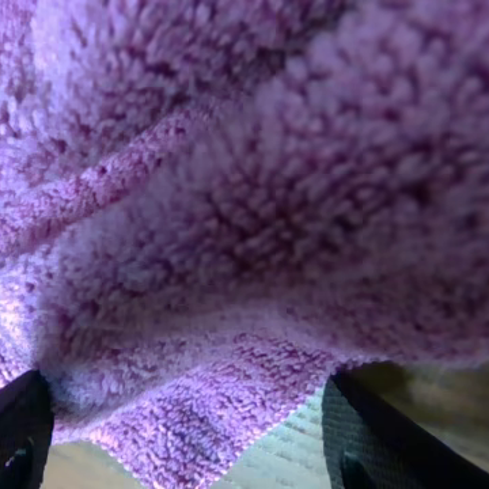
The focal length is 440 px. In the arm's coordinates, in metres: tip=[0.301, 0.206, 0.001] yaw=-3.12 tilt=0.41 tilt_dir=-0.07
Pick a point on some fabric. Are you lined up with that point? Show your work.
Fabric: at (184, 203)
Spot straight below the gripper: (197, 382)
Gap right in the image ≈ 0.001 m
Gap up in the image ≈ 0.046 m
Image right, in the arm's axes = (cos(yaw), sin(yaw)) = (cos(-3.12), sin(-3.12)) = (-1.000, -0.022)
Image up, in the arm's axes = (-sin(yaw), cos(yaw)) = (0.022, -1.000)
Move = gap right × image right + gap up × image up = 0.001 × (-1.000, -0.022) + 0.046 × (0.022, -1.000) = (0.000, -0.046) m
New position = tip + move = (0.301, 0.206) + (0.000, -0.046) = (0.301, 0.160) m
Distance to move = √(0.000² + (-0.046)²) = 0.046 m
Lined up (within 0.02 m)? 0.046 ≥ 0.02, so no
